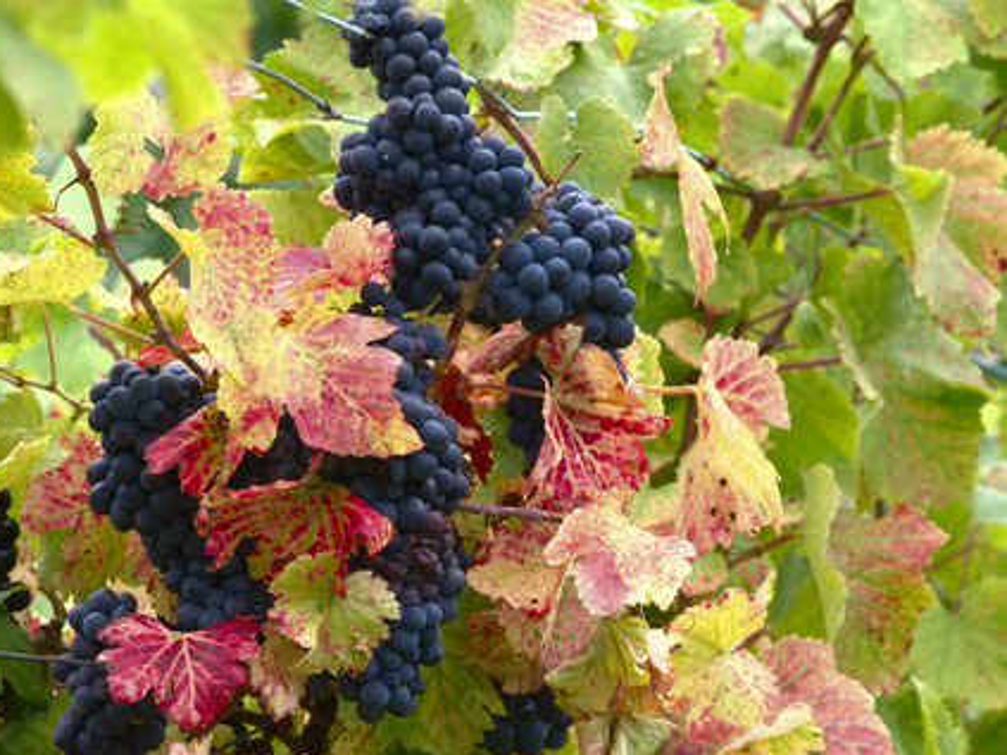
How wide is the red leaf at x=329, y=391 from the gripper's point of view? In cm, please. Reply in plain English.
It's about 7.7 cm across.
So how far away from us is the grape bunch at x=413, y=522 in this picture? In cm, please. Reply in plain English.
About 74.8 cm.
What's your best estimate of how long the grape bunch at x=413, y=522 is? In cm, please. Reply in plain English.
Somewhere around 17.3 cm.
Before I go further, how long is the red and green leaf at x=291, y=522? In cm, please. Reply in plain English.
Around 8.5 cm, longest side.
